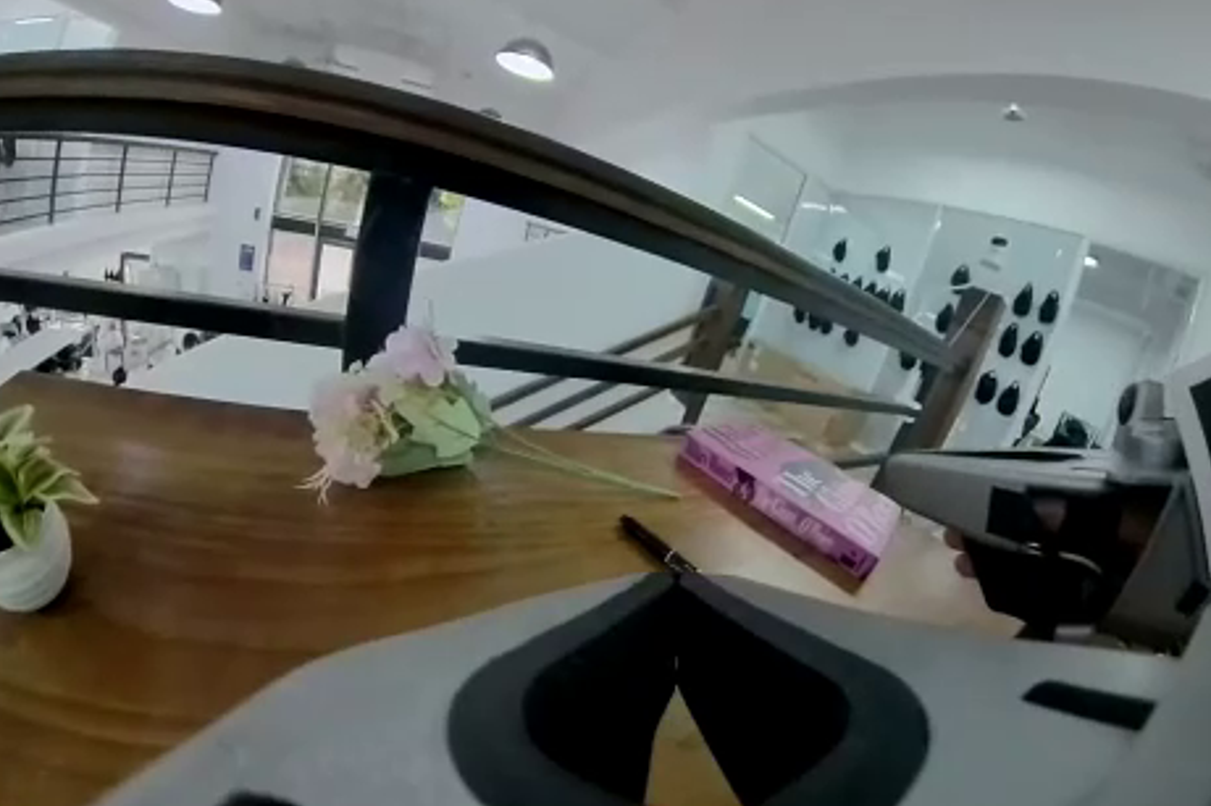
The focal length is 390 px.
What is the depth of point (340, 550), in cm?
18.2
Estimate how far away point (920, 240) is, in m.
3.23
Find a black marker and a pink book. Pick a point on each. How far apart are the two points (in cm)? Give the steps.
Black marker: pixel (660, 547), depth ~ 28.7 cm
Pink book: pixel (789, 497), depth ~ 38.0 cm
Gap across the image ~ 12.8 cm
Depth gap = 38.0 - 28.7 = 9.3 cm
Straight-line distance = sqrt(gap across the image**2 + depth gap**2) = sqrt(12.8**2 + 9.3**2) = 15.8 cm
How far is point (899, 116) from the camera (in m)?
3.08
